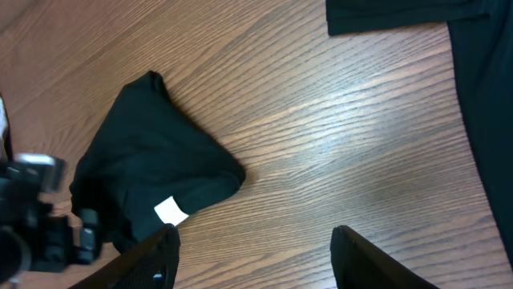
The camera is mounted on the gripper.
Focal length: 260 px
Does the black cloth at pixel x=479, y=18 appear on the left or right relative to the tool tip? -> Right.
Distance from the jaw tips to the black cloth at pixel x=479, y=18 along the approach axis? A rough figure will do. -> Approximately 188 mm.
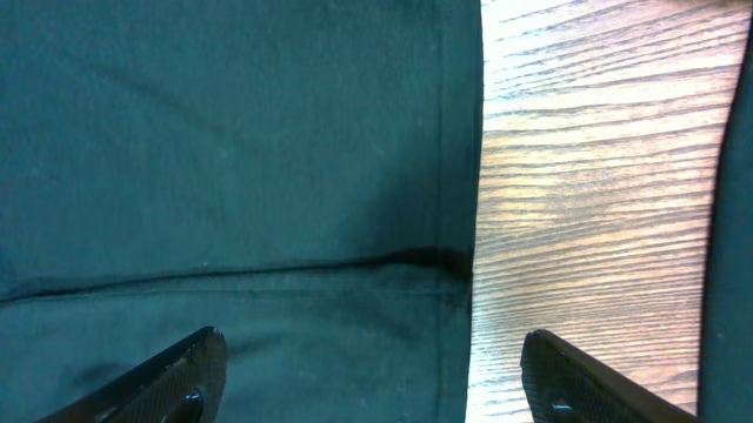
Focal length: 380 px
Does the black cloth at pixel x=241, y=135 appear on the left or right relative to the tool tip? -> Left.
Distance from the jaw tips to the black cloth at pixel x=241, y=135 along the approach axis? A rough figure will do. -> Approximately 137 mm.
